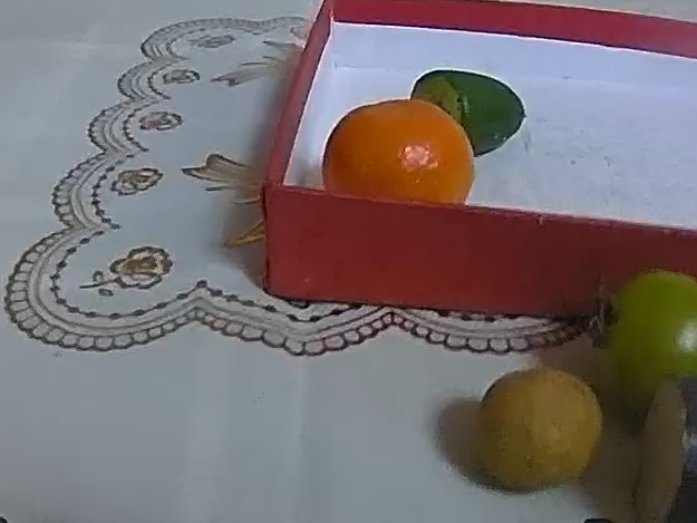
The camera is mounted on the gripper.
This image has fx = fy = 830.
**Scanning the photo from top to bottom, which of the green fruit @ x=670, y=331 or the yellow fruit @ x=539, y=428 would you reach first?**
the green fruit

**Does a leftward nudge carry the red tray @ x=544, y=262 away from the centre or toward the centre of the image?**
toward the centre

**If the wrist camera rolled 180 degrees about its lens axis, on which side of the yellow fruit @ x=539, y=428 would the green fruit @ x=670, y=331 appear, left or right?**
left

